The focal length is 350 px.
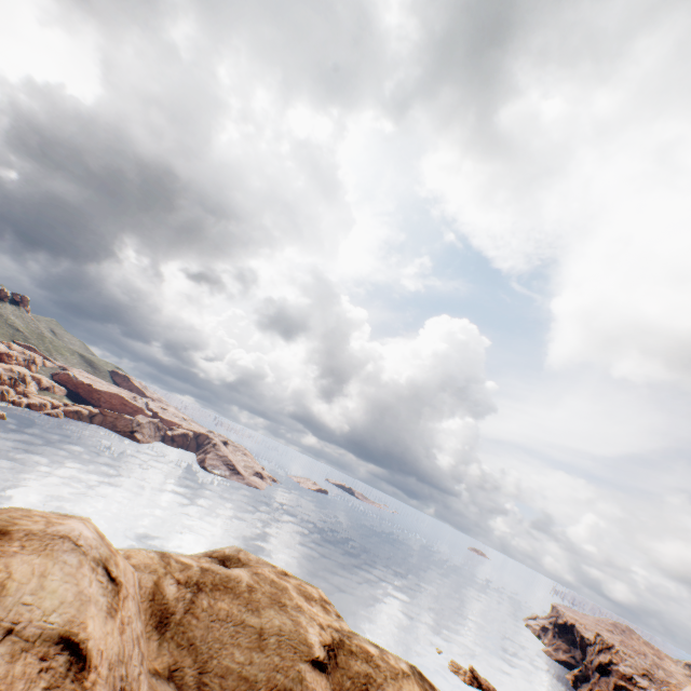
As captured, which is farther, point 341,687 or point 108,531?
point 108,531

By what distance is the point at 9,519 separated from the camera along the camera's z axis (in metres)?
3.29

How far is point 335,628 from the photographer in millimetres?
5066

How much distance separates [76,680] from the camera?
232 centimetres

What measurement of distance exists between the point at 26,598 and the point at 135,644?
3.71 ft

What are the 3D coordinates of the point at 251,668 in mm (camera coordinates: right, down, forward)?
(-1096, 3751, 4008)

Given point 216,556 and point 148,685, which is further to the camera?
point 216,556

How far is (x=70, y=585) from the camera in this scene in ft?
9.30

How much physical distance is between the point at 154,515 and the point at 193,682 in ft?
305

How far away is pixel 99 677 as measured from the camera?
2.51m

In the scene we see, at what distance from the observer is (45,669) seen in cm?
220

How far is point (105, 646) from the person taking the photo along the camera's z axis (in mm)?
2723

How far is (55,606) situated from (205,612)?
2.67 meters

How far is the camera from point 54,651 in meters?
2.34

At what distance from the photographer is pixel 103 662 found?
103 inches

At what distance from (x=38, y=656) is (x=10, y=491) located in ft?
283

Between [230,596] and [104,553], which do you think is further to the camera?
[230,596]

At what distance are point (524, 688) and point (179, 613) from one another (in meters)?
113

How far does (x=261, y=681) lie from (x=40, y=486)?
91.0m

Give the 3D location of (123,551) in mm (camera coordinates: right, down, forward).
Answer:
(-3344, 3100, 5207)

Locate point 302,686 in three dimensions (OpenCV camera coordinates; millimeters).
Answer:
(-480, 3834, 3889)

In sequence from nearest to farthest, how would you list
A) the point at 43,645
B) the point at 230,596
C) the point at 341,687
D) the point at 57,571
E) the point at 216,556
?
the point at 43,645, the point at 57,571, the point at 341,687, the point at 230,596, the point at 216,556

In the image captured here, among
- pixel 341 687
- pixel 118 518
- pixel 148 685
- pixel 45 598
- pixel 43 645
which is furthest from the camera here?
pixel 118 518
